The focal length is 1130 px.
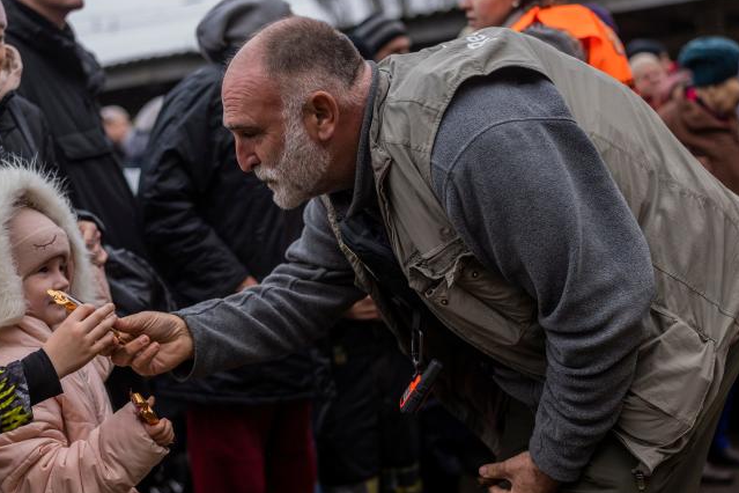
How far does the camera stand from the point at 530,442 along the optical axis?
245 cm

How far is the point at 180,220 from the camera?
3.68 metres

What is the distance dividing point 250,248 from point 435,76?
5.52 feet

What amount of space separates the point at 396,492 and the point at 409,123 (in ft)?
7.53

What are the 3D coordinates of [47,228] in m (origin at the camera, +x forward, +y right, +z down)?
(2.59, -0.75, -0.04)

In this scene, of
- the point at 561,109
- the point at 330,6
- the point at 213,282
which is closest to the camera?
the point at 561,109

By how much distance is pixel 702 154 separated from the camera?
5369 millimetres

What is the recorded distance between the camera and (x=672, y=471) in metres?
2.43

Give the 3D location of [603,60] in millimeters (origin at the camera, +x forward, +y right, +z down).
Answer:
(3830, 779, -620)

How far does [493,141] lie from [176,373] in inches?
39.0

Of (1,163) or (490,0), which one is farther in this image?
(490,0)

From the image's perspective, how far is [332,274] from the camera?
278cm

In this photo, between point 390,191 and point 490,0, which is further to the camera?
point 490,0

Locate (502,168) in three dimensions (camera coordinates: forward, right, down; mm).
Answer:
(2120, 247, -145)

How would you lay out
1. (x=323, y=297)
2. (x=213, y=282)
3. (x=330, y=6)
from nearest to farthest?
(x=323, y=297) → (x=213, y=282) → (x=330, y=6)

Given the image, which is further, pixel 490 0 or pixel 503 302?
pixel 490 0

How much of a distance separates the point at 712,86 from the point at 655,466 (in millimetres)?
3601

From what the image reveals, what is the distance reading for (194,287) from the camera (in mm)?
3735

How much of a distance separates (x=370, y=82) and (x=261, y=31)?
0.26 meters

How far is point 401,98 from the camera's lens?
227cm

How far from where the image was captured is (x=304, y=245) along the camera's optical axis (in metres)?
2.82

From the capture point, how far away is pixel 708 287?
2.37m

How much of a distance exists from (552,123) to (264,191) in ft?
5.91
